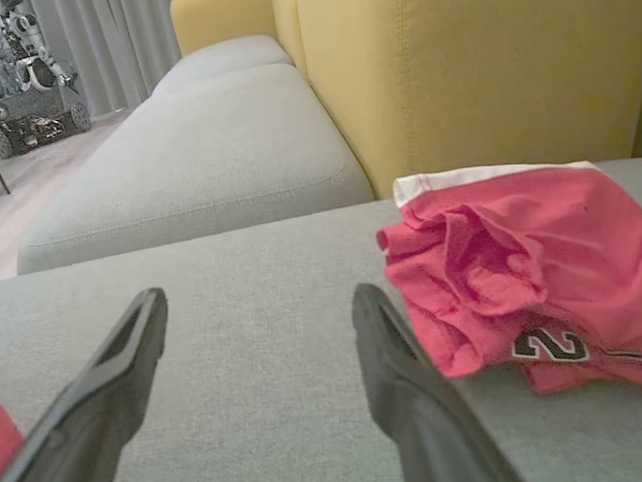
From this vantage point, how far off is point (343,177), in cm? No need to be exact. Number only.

70

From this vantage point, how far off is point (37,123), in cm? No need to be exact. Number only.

297

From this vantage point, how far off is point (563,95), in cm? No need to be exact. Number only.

58

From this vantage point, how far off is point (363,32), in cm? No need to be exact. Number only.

64

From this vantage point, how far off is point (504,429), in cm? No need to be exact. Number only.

23

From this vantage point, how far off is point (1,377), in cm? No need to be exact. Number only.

30

